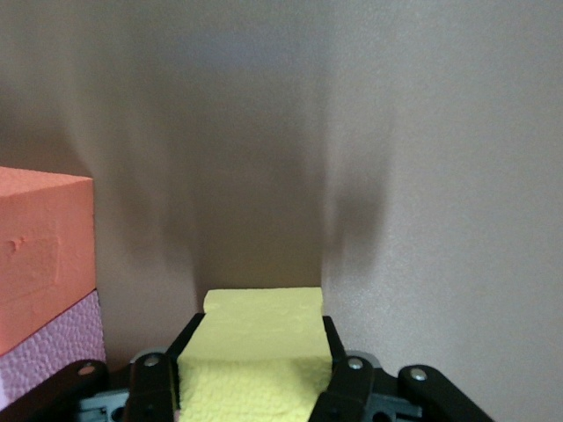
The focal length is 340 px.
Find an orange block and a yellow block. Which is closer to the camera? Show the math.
Orange block: at (47, 267), depth: about 14.6 cm
Yellow block: at (255, 362), depth: about 12.1 cm
Comparison: 12.1 < 14.6
Closer: yellow block
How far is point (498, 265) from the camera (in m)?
0.16
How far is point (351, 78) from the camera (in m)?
0.15
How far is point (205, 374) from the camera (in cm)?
12.0
